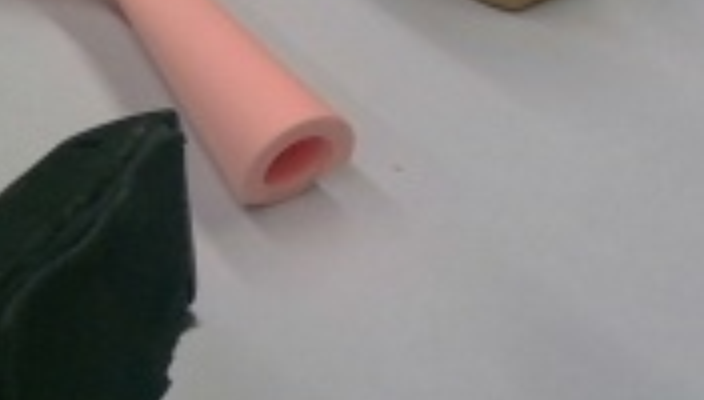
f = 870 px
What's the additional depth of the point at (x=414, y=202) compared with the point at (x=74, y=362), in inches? Approx. 6.0in.
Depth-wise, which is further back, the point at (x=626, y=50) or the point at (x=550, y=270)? The point at (x=626, y=50).
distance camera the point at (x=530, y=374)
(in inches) Approx. 7.5in.
